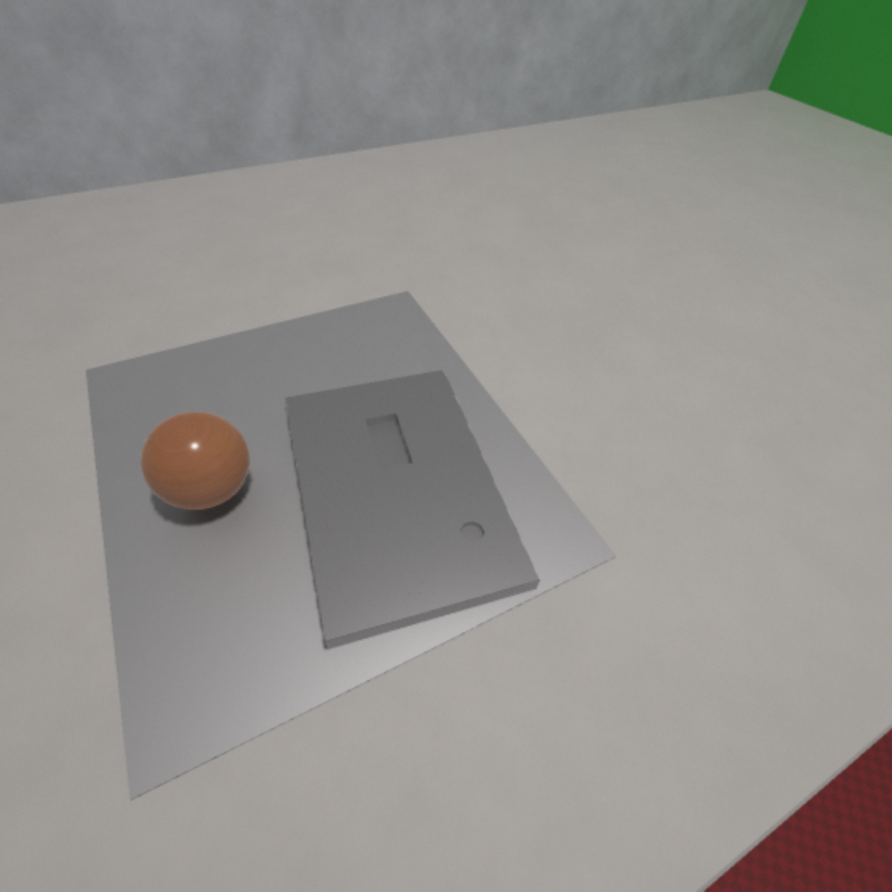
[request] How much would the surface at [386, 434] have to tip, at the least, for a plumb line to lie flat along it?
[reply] 90°
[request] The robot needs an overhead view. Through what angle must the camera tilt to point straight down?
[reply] 40°
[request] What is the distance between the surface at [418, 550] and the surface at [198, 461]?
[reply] 6 inches
